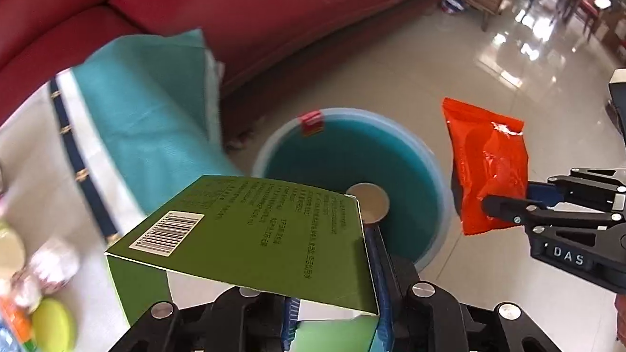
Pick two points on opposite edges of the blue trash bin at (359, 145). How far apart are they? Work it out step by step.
Actual size ≈ 22.7 cm
Edge pixels: (283, 125), (449, 220)
Size in the image = √((449 - 283)² + (220 - 125)²) = 191 px
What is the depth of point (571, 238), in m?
0.115
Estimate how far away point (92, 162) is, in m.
0.222
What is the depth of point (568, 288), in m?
0.704
